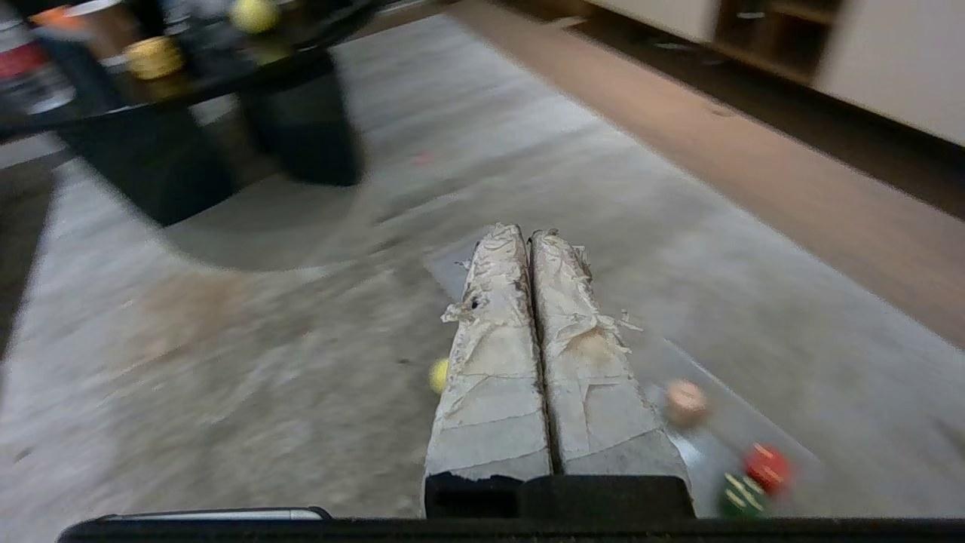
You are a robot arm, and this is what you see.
Not the length, the width: how wide is the beige die?
1: 12 centimeters
2: 1 centimeter
3: 3 centimeters
4: 6 centimeters
Answer:
4
Camera-to-beige die range?
1: 35 centimeters
2: 71 centimeters
3: 50 centimeters
4: 100 centimeters
Answer:
2
